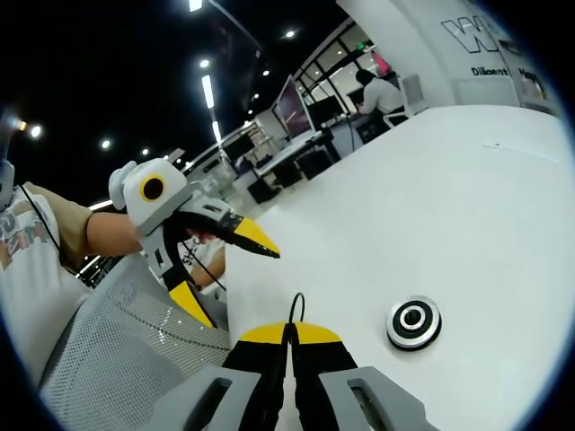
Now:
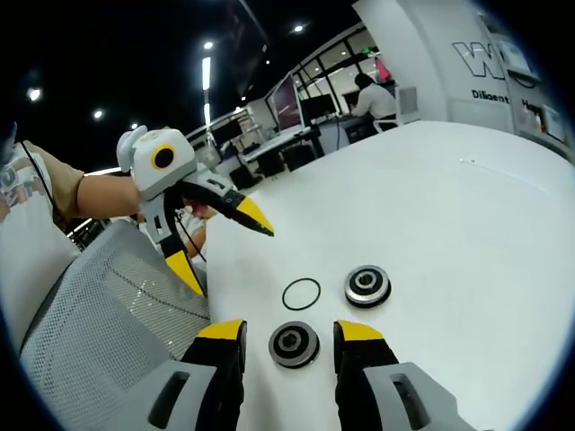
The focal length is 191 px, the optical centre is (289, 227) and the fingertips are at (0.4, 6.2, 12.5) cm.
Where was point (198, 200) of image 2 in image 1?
[196, 228]
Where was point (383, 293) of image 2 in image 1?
[433, 332]
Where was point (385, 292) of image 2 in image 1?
[435, 329]
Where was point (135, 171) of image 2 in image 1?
[128, 206]
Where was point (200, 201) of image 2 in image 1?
[199, 229]
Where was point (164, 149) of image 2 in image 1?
[152, 180]
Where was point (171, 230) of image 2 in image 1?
[173, 262]
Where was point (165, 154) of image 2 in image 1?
[154, 186]
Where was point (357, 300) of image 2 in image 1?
[401, 344]
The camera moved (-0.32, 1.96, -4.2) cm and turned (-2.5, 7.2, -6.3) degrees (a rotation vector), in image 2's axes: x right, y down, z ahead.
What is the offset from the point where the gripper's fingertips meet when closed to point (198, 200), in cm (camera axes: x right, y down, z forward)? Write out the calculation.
Match in image 1: (196, 228)
Lens distortion: too large to triangulate
Estimated depth ~ 22.1 cm
Right of the camera ~ -11.7 cm
Down from the camera ~ -3.5 cm
From the fingertips = (right, down, depth) - fingertips = (-11.7, -3.5, 22.1) - (0.4, 6.2, 12.5) = (-12.1, -9.7, 9.6) cm
Between the fingers? no
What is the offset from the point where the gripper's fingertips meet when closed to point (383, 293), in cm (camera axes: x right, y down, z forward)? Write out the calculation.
Match in image 1: (433, 332)
Lens distortion: too large to triangulate
Estimated depth ~ 14.3 cm
Right of the camera ~ 8.0 cm
Down from the camera ~ 5.6 cm
From the fingertips = (right, down, depth) - fingertips = (8.0, 5.6, 14.3) - (0.4, 6.2, 12.5) = (7.6, -0.6, 1.8) cm
Between the fingers? no
